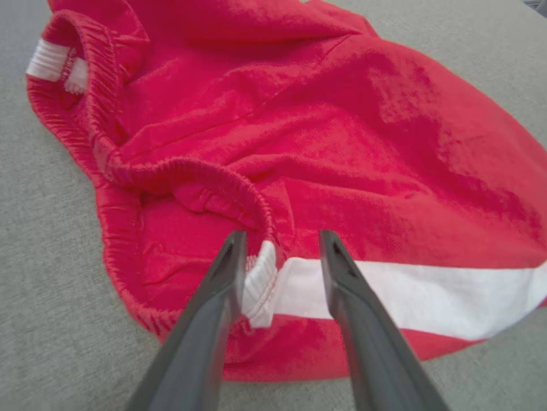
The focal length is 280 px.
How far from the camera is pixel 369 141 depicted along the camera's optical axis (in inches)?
7.12

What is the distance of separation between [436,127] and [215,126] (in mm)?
135

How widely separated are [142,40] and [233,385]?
18.7cm

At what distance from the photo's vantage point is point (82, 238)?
13.7cm

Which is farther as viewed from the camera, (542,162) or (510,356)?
(542,162)

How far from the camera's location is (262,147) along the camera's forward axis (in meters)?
0.17

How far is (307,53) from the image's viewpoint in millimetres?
177

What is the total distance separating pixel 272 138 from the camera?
6.80 inches

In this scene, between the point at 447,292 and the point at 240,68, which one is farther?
the point at 240,68

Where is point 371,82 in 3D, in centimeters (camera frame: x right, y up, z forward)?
(6.2, 7.7, 17.5)

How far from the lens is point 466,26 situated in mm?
311

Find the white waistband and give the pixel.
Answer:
(262,277)

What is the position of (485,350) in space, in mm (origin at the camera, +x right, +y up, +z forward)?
(114, -78, 137)

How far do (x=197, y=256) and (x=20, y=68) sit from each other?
0.19 m

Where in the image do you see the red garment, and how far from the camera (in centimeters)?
[359, 149], 17.7 centimeters

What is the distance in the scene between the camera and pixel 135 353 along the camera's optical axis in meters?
0.12

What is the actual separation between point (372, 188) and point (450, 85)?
86mm

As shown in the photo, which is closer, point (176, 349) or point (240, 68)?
point (176, 349)

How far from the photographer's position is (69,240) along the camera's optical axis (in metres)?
0.14
